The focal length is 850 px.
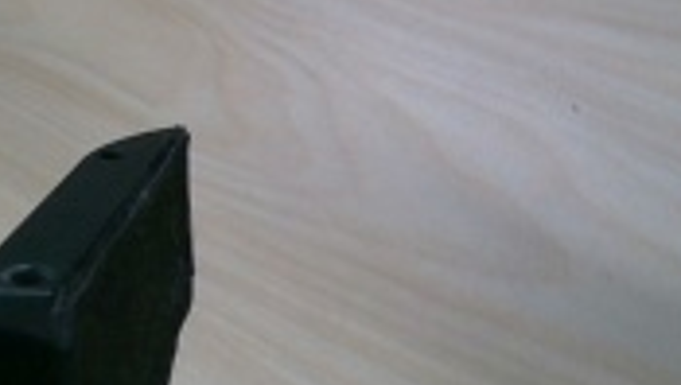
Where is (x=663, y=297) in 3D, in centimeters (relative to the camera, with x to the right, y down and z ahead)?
(6.7, 2.2, 17.5)

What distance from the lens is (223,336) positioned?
0.210 meters

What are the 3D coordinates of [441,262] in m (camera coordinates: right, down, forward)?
(0.024, 0.016, 0.196)

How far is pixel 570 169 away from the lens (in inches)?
7.61

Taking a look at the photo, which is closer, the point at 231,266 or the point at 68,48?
the point at 231,266

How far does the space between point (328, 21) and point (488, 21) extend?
0.046 meters

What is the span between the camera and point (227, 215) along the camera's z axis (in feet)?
0.733

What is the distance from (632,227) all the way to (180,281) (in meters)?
0.120

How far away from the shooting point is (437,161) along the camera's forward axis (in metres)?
0.207

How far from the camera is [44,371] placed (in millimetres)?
69

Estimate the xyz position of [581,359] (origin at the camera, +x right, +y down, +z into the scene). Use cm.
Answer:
(5.0, 3.4, 17.7)

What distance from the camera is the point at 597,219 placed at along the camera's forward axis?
0.612ft

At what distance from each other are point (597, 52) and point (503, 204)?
0.146 ft

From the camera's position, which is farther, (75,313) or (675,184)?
(675,184)

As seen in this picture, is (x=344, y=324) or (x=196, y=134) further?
(x=196, y=134)

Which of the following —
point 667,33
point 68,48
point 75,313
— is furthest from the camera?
point 68,48

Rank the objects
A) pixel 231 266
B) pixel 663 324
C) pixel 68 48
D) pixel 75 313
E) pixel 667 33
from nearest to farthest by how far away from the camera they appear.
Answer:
pixel 75 313, pixel 663 324, pixel 667 33, pixel 231 266, pixel 68 48

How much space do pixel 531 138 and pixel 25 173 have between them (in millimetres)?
151

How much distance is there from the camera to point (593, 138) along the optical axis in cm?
19.4

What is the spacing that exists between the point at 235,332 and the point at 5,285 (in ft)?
0.473

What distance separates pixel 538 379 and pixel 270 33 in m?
0.123

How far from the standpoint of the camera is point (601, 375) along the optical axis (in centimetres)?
17.4

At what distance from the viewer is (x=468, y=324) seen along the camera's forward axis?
0.189 metres
